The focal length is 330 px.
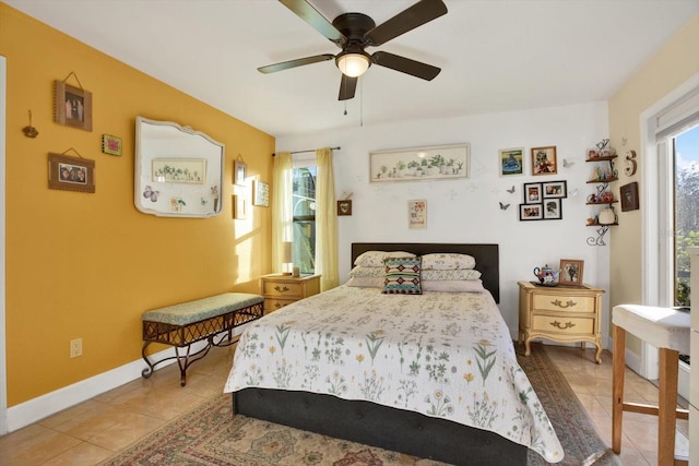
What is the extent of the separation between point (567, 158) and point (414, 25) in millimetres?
2581

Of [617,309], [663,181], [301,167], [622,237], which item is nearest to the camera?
[617,309]

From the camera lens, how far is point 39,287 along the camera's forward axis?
6.85ft

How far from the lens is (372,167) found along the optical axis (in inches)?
159

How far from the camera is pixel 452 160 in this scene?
12.3ft

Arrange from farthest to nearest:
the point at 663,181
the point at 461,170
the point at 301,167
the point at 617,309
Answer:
the point at 301,167 > the point at 461,170 > the point at 663,181 > the point at 617,309

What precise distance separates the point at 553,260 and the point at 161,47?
13.2 ft

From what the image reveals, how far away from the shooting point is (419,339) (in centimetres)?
172

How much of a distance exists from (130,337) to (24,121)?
167 cm

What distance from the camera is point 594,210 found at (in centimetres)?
335

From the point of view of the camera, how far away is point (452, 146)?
3736mm

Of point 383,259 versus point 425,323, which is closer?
point 425,323

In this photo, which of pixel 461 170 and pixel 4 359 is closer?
pixel 4 359

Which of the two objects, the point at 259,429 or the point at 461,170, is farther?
the point at 461,170

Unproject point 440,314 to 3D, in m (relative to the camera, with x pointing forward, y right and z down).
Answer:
(2.24, 0.62, 0.56)

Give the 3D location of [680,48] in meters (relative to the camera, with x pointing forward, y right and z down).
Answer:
(2.19, 2.22, -1.24)

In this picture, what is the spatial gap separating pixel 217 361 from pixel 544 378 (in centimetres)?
283

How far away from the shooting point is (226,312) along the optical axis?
114 inches

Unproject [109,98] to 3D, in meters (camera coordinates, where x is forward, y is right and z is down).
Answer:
(2.51, -1.84, -1.03)

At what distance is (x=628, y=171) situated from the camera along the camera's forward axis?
2869mm

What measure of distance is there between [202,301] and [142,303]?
48 cm

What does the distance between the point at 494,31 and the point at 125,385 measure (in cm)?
373

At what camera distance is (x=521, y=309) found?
336 centimetres
